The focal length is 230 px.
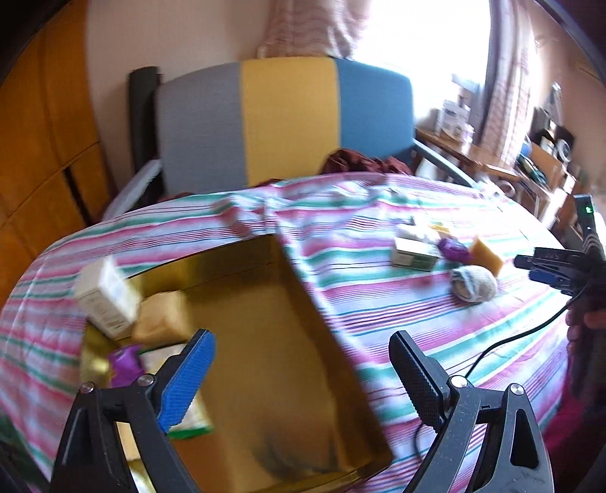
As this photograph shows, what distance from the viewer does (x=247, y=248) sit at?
11.36 inches

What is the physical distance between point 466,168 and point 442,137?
1.042ft

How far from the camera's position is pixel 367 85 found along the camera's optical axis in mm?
729

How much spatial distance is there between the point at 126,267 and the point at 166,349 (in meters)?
0.217

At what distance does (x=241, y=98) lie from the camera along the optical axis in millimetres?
708

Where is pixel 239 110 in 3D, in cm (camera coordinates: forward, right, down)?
(73.3, -23.9, -59.5)

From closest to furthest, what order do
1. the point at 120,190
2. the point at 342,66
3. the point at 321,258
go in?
the point at 321,258 < the point at 342,66 < the point at 120,190

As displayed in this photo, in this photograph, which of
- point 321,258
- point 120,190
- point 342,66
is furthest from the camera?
point 120,190

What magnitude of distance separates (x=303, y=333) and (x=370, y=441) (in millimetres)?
139

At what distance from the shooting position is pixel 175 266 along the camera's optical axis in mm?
264

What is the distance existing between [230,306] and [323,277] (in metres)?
0.126

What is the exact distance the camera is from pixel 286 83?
0.698 metres

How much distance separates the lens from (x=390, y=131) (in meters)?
0.843

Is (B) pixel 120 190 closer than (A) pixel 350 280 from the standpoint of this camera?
No

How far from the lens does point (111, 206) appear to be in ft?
1.732

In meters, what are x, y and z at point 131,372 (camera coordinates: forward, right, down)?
(0.176, -0.179, 0.113)

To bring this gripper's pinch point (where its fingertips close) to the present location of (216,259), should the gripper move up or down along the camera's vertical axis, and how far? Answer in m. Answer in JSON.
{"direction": "up", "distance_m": 0.041}

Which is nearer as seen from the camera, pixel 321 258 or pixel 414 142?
pixel 321 258

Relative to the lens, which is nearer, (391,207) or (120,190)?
(391,207)

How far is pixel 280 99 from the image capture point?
0.729m

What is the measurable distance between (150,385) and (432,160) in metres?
1.076

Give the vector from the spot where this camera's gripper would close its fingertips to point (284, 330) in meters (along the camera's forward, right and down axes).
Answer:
(0.123, -0.018, 0.039)

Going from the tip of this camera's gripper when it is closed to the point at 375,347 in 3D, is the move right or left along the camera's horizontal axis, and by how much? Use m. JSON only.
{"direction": "right", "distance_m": 0.081}

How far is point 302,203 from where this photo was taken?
1.378 ft

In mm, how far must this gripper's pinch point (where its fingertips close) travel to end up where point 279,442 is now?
137

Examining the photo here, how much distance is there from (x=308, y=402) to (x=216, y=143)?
0.923 m

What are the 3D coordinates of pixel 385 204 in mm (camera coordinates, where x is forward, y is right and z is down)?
(425, 166, -119)
